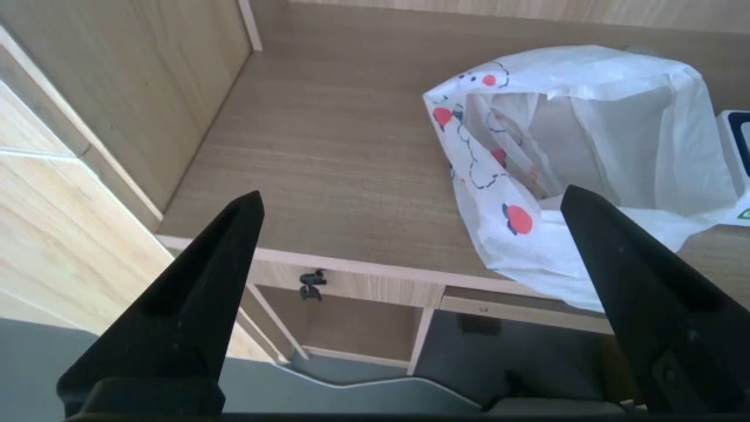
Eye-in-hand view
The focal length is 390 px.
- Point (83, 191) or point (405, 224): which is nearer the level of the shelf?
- Point (405, 224)
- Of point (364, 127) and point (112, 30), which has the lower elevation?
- Point (364, 127)
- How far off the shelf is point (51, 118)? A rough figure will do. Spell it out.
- Six inches
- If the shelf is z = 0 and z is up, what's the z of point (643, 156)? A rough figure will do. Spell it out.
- One inch
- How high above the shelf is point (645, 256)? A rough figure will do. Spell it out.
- Eleven inches
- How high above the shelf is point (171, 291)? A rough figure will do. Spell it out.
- Eleven inches
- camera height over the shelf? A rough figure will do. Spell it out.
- Fourteen inches
